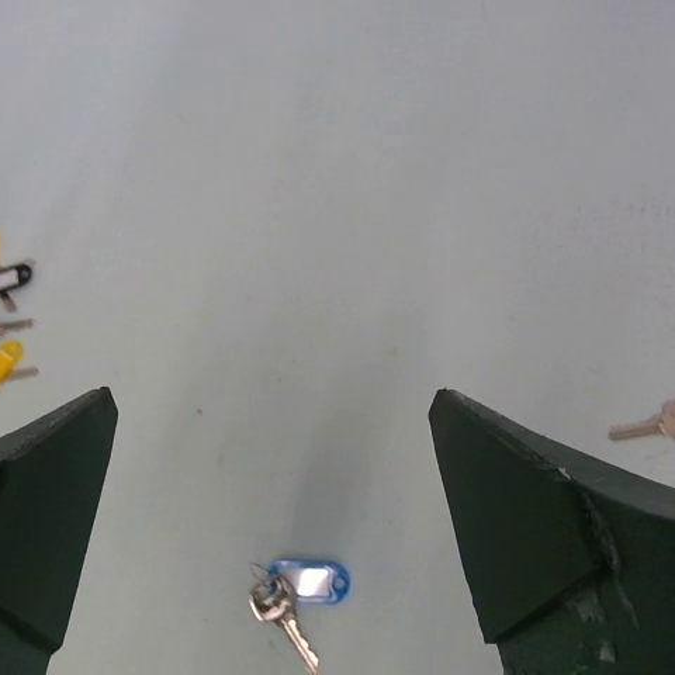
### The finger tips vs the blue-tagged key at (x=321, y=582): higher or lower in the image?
Higher.

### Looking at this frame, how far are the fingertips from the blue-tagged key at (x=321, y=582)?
20.5 centimetres.

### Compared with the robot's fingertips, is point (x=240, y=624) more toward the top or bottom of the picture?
Bottom.

